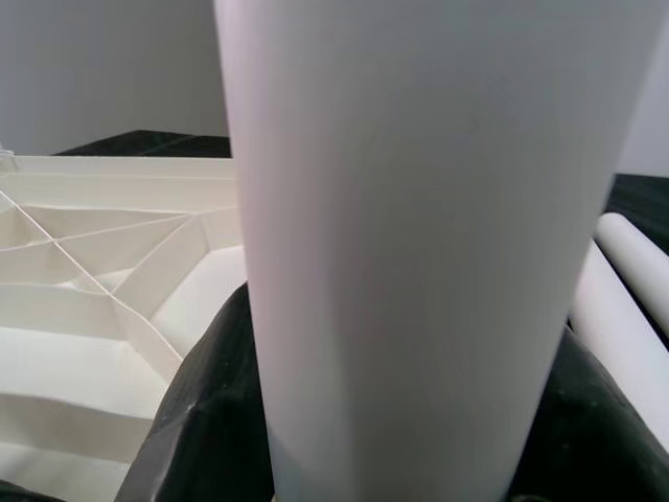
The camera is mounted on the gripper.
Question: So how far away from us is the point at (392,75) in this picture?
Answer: That's 42 mm.

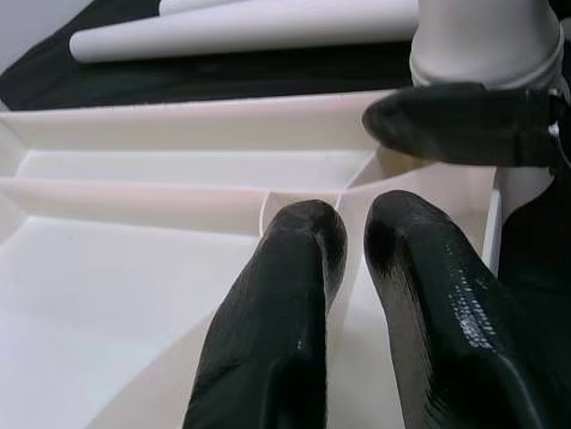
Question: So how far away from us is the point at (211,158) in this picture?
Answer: That's 254 mm.

